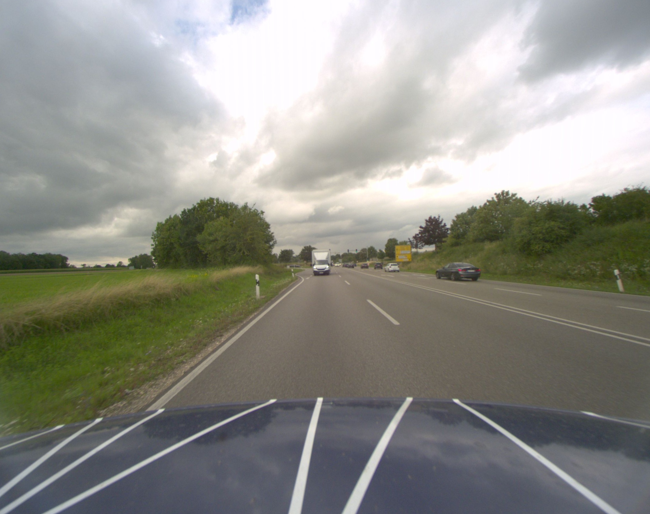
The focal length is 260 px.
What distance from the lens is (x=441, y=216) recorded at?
51.3m

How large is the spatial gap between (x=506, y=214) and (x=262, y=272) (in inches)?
1444

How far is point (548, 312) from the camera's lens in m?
8.42

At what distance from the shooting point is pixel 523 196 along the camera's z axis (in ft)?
129

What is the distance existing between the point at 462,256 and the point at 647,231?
19714mm

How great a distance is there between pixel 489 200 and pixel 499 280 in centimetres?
2530

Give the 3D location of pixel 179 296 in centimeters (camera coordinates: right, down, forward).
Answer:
(-575, 157, 1025)

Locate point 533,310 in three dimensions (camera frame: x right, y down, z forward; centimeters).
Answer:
(676, 174, 870)

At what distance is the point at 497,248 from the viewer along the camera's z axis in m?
31.5

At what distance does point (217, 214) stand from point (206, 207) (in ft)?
6.88

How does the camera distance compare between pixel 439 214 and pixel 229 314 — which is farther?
pixel 439 214

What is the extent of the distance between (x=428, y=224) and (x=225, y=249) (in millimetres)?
36923

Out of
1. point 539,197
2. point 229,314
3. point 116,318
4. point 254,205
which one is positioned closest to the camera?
point 116,318

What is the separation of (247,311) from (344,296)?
4892 mm

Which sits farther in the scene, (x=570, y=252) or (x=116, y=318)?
(x=570, y=252)

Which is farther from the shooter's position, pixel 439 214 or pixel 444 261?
pixel 439 214

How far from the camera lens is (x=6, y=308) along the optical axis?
28.7 ft

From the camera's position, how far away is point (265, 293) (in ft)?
49.5

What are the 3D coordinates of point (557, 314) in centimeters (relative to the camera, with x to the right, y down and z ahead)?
(700, 174, 807)

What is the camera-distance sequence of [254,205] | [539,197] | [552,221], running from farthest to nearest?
[539,197] → [254,205] → [552,221]

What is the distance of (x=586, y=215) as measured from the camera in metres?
22.3

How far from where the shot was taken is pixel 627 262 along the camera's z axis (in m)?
15.6

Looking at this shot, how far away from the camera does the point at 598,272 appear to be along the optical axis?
53.4 ft
